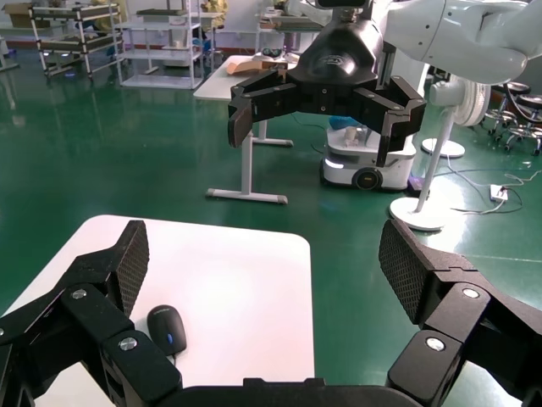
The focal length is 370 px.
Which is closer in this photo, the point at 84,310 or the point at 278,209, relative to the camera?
the point at 84,310

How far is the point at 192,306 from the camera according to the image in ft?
2.317

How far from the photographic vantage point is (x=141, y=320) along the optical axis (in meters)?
0.668

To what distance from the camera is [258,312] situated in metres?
0.714

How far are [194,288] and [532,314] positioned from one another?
0.698 m

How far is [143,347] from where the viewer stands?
0.269 feet

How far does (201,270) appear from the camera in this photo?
795 mm

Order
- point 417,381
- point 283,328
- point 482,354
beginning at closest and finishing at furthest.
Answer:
point 417,381, point 482,354, point 283,328

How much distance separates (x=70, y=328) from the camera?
96 millimetres

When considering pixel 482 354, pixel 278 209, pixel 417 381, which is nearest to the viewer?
pixel 417 381

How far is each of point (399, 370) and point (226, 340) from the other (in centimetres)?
61.9

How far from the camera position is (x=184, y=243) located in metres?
0.860

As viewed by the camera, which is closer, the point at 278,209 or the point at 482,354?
the point at 482,354

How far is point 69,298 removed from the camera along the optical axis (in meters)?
0.099

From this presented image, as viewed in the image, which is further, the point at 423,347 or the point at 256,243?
the point at 256,243

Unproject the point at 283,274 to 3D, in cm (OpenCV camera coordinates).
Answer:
(2.5, 15.5, 80.8)

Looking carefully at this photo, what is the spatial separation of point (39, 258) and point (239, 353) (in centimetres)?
169.3

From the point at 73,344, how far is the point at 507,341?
118mm

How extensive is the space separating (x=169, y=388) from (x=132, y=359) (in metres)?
0.013

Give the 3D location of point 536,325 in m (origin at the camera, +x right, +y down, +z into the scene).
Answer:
(0.067, 0.031, 0.098)

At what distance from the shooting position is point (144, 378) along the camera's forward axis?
0.074m

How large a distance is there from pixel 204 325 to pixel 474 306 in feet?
2.069

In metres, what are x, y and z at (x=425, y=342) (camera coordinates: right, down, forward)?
(0.036, 0.032, 0.088)
